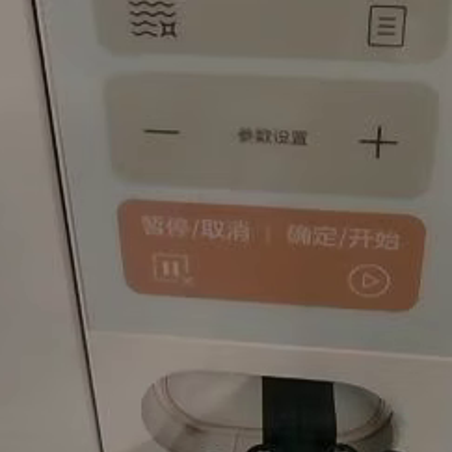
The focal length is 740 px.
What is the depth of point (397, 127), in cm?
12.6
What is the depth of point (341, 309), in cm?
14.6
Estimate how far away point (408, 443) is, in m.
0.168
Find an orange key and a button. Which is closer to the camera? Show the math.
Orange key: at (272, 255), depth ≈ 14.2 cm
Button: at (207, 406), depth ≈ 16.5 cm
Depths: 14.2 < 16.5
Closer to the camera: orange key
